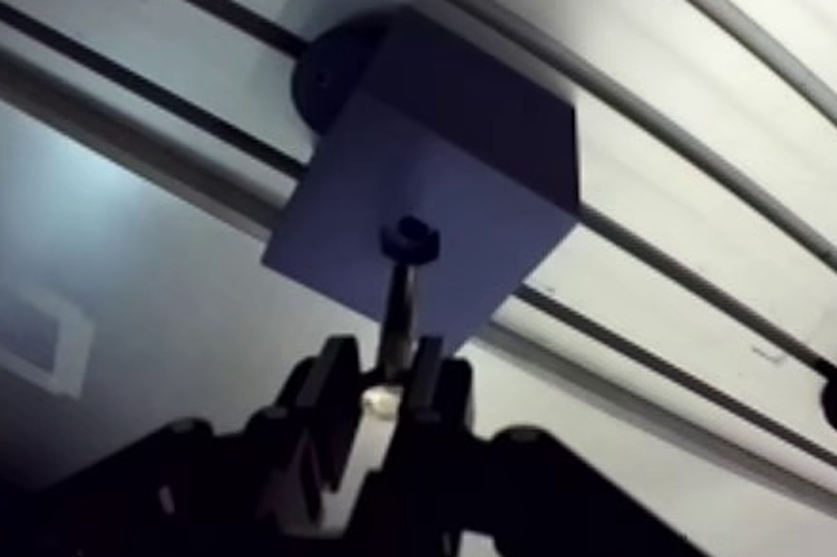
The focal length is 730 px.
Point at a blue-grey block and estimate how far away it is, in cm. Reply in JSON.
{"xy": [447, 151], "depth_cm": 19.9}
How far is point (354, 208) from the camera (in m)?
0.21
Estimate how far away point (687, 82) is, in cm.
25.4
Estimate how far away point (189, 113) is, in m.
0.27
